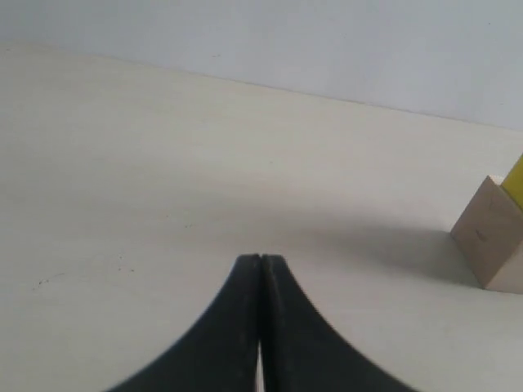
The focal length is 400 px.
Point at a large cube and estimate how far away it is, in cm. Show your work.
Position in the image: (493, 238)
Endpoints: (487, 176), (487, 288)
Span in the image = 288 - 176 = 112 px
Real span ≈ 10.7 cm
Distance = focal length * real span / span in the image = 400 * 10.7 / 112 = 38.2 cm
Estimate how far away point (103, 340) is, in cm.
27.3
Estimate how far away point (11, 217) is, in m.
0.343
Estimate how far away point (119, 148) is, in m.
0.451
